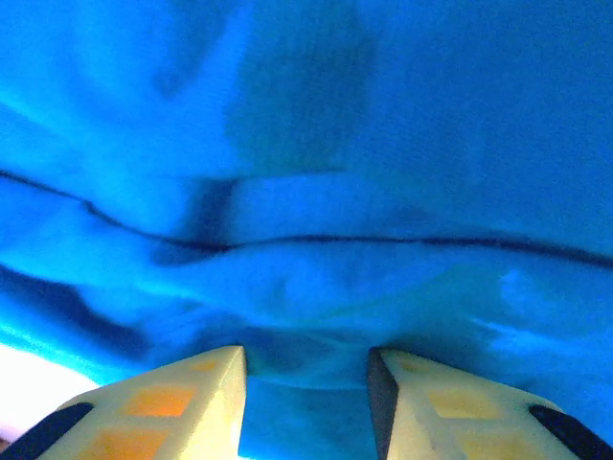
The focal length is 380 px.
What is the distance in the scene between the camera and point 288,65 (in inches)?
2.18

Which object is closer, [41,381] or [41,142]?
[41,142]

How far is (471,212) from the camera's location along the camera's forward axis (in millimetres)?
62

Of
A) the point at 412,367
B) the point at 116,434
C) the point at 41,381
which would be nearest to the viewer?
the point at 116,434

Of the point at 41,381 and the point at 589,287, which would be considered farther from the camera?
the point at 41,381

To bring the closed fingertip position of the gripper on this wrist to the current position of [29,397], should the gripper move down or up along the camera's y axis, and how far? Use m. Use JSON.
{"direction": "down", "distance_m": 0.057}

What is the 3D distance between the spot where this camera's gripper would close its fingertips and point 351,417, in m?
0.03

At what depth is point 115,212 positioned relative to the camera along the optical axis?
7.9cm

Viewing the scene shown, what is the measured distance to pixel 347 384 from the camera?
0.09 meters

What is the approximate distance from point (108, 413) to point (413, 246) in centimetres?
6.0

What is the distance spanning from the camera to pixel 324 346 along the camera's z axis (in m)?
0.09

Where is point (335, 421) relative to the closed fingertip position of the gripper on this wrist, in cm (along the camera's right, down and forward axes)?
(0.7, 2.0, 1.2)

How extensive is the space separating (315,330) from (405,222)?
31mm

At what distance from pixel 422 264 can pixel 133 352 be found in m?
0.08

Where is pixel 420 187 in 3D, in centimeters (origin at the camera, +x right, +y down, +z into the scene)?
(1.9, -0.7, 6.1)

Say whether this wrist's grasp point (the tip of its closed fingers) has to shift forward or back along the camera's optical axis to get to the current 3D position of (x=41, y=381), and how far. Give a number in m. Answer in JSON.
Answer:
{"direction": "forward", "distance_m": 0.090}

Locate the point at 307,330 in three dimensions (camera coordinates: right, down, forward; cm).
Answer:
(0.1, 2.2, 8.3)

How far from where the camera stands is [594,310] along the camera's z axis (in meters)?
0.06

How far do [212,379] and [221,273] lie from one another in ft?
0.07

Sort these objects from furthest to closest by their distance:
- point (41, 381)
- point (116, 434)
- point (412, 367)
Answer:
point (41, 381)
point (412, 367)
point (116, 434)

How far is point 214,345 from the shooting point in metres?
0.09

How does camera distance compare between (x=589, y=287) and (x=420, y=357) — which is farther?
(x=420, y=357)

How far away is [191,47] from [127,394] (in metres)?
0.06

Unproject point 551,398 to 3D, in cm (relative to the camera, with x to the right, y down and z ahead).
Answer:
(5.3, 3.6, 7.9)

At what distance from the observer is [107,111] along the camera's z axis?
0.202 ft

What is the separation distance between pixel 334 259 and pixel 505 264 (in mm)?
30

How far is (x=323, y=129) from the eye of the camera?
6.0 cm
